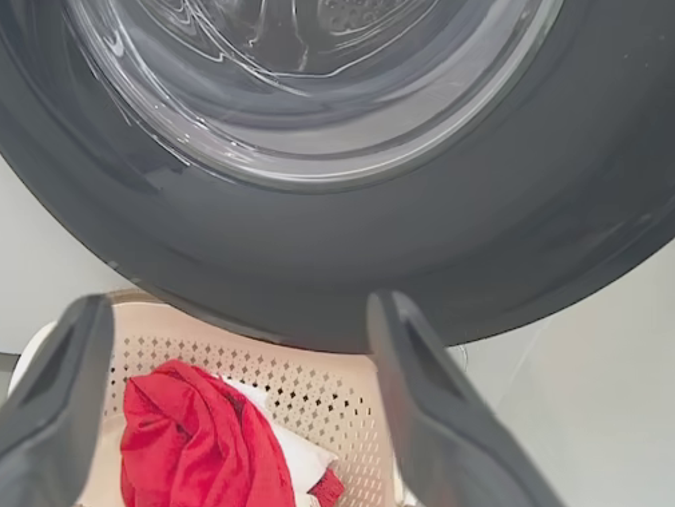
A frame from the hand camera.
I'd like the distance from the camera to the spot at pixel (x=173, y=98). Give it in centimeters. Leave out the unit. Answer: 43.1
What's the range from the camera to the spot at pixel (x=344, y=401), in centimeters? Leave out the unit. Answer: 50.6
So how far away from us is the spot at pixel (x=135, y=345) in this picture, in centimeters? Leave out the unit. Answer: 51.8
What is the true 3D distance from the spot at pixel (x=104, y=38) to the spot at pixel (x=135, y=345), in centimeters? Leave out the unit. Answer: 24.3
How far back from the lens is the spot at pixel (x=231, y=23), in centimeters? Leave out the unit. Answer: 45.0
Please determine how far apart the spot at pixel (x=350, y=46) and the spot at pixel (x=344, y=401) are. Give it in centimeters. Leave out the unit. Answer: 25.9
